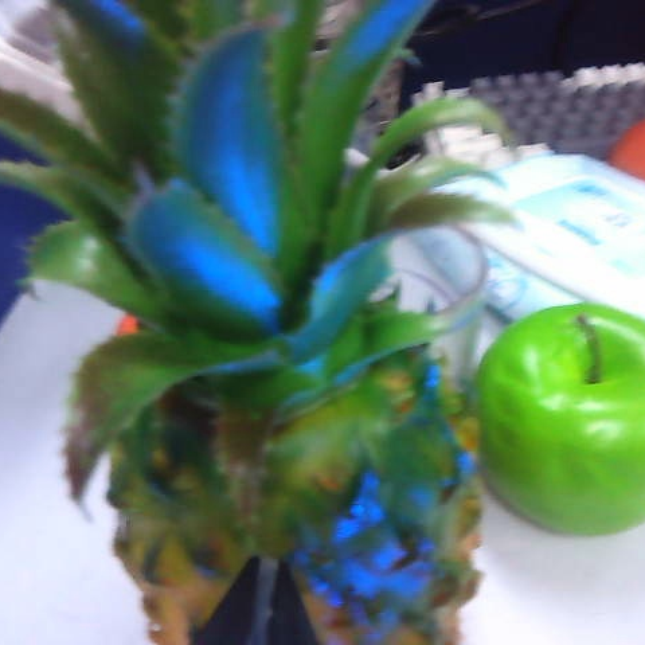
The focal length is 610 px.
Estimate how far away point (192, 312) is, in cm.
10.7
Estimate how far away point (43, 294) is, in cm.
38.6
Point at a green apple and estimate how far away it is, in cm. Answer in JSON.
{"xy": [590, 417], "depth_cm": 19.8}
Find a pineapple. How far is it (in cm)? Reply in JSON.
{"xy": [290, 442], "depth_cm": 12.0}
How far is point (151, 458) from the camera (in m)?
0.129
